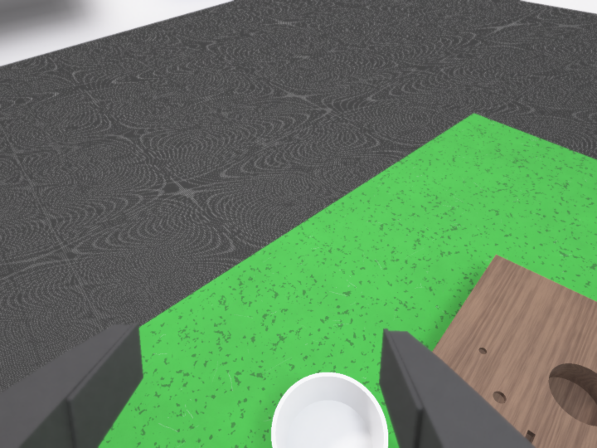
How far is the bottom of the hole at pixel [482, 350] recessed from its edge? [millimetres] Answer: 3 mm
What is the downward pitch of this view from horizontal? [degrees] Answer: 45°
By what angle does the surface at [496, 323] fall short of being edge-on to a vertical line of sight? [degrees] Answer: 90°
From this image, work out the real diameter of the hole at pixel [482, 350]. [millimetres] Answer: 6 mm
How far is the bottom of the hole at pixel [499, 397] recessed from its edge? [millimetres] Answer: 4 mm
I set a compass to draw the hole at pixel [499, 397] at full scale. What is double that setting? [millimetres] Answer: 9 mm
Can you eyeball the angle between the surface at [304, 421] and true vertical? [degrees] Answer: 90°
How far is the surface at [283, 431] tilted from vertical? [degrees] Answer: 8°
